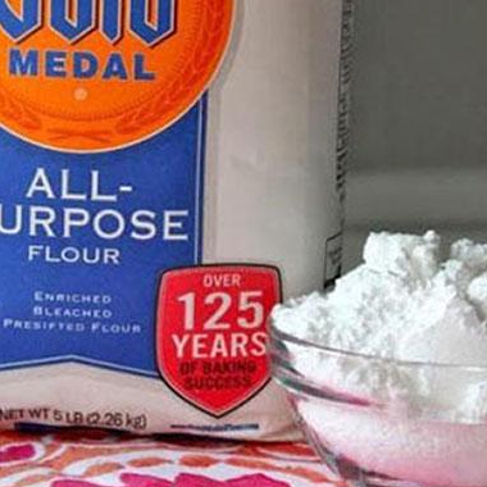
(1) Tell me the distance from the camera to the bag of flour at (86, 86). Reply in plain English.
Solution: I'd say 89.7 cm.
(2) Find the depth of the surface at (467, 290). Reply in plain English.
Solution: Around 84.4 cm.
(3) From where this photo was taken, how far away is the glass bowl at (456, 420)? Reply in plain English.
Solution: I'd estimate 82.3 cm.
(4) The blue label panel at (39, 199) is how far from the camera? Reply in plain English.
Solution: Estimated at 90.1 cm.
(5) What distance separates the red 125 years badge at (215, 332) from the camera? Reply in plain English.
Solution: Approximately 90.5 cm.
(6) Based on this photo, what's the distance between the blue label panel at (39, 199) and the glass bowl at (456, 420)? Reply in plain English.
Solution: About 15.1 cm apart.
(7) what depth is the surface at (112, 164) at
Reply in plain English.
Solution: Depth: 90.0 cm.
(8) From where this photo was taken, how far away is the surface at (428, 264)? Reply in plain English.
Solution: Its depth is about 85.9 cm.
